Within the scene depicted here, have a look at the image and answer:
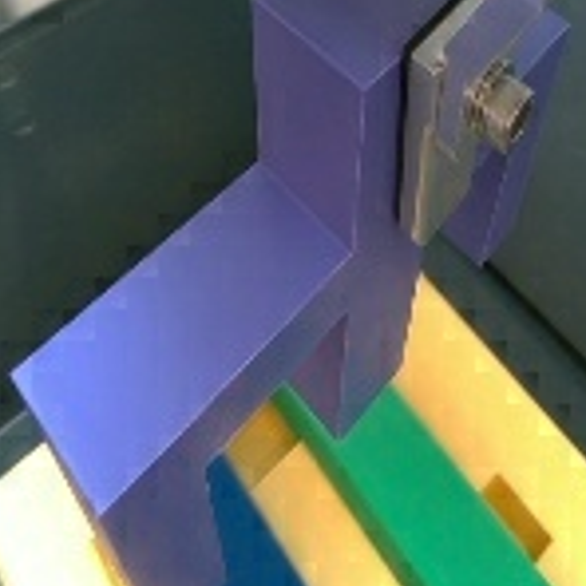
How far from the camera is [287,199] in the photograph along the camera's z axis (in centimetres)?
13.6

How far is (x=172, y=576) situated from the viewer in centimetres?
13.7

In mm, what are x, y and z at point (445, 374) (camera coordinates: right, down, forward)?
(78, 31, 310)

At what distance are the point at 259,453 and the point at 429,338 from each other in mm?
99

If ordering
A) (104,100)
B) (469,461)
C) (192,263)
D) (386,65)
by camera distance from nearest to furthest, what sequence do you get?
(386,65), (192,263), (469,461), (104,100)

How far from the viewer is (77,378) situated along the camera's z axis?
0.378 feet

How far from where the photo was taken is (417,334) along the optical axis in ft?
1.055

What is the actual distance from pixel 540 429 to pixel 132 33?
0.262 m

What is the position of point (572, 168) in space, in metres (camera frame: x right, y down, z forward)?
(0.171, -0.057, 0.364)

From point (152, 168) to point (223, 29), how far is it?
75 mm

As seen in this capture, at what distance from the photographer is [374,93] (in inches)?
4.18

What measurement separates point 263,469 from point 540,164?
0.725ft

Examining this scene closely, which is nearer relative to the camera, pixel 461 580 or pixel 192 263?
pixel 192 263

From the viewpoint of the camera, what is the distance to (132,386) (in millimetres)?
114

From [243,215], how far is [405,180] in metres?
0.035

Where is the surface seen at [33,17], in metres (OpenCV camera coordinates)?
(-0.127, -0.102, 0.309)

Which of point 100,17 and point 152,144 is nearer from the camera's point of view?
point 100,17

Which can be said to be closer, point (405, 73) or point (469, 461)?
point (405, 73)

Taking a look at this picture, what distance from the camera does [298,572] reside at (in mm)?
271

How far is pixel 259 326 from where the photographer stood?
0.393 feet

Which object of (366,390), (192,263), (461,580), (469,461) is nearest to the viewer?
(192,263)

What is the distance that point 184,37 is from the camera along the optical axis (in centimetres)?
35.3

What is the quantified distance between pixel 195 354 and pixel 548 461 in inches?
8.88
